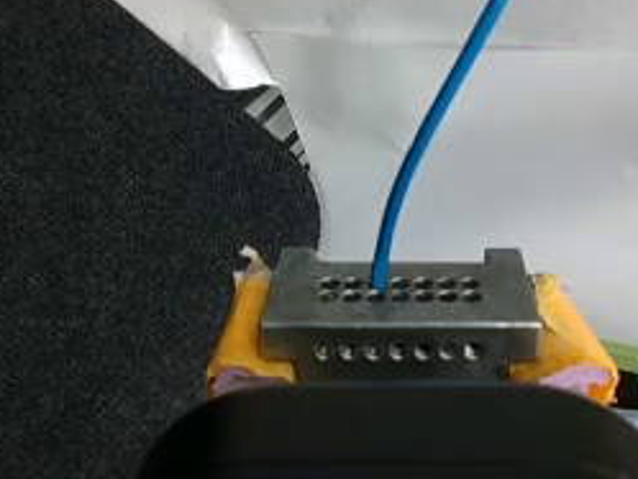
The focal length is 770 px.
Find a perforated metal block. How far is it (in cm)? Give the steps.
Location: (403, 308)
Endpoints: (262, 315), (536, 315)
Span in the image = 536 - 262 = 274 px
Actual span ~ 4.1 cm
Distance = focal length * actual span / span in the image = 770 * 4.1 / 274 = 11.5 cm
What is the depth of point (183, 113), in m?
0.461
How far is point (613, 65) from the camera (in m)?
0.337
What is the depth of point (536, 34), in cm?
35.0
